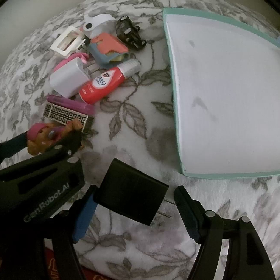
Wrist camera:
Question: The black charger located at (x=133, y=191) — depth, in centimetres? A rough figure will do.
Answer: 10 centimetres

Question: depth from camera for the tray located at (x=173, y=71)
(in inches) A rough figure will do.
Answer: 4 inches

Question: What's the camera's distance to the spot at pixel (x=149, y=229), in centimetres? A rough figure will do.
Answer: 12 centimetres

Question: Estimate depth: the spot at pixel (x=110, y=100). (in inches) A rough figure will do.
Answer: 6 inches

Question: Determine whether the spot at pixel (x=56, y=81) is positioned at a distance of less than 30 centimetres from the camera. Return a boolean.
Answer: true

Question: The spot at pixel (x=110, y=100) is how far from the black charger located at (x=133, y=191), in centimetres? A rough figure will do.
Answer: 10 centimetres

